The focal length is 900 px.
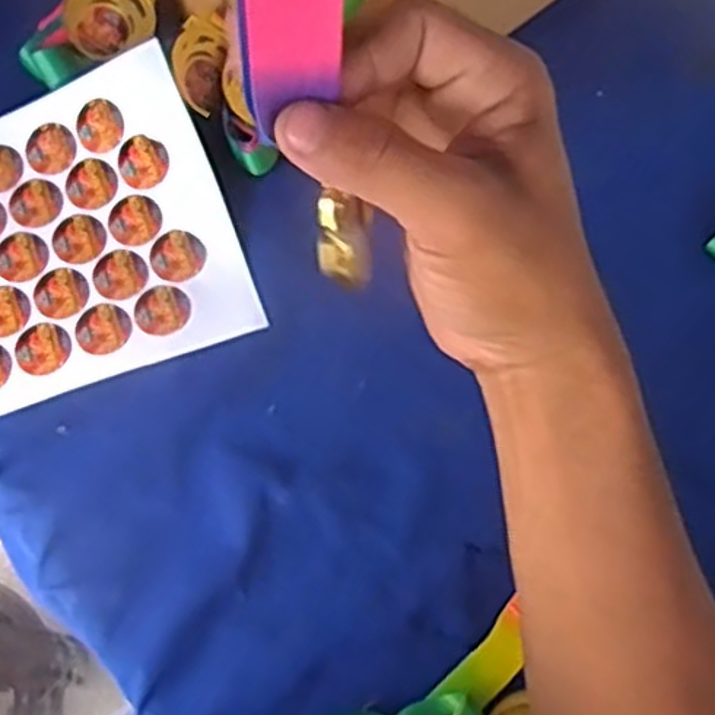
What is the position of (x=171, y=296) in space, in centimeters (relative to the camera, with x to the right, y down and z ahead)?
(-12.3, -4.0, 58.1)

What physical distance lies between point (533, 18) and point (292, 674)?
1.616 feet

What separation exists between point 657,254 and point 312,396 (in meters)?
0.24

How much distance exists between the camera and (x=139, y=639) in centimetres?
49.9

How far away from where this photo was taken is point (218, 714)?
1.604ft

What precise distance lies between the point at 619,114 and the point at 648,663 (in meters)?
0.44

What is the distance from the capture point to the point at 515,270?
0.26 metres

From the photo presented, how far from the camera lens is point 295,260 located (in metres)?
0.59

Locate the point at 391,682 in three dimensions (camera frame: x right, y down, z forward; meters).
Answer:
(0.018, 0.180, 0.506)

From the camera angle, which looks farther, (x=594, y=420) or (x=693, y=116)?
(x=693, y=116)

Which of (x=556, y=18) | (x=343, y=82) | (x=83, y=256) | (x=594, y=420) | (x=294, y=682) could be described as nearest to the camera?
(x=343, y=82)

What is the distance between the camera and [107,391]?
552 mm

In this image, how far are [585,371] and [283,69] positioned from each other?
0.13 meters

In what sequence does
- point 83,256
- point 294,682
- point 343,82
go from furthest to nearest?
1. point 83,256
2. point 294,682
3. point 343,82

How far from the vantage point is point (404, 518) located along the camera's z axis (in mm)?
540

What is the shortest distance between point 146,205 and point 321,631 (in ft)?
0.99

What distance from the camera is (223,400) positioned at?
21.76 inches

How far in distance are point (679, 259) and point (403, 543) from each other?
0.26 meters

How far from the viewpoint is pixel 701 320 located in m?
0.59

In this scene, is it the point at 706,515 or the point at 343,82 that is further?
the point at 706,515

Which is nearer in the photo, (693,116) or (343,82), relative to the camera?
(343,82)

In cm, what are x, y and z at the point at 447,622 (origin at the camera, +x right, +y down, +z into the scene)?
(5.0, 15.0, 52.0)

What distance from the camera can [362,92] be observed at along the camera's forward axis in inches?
10.46
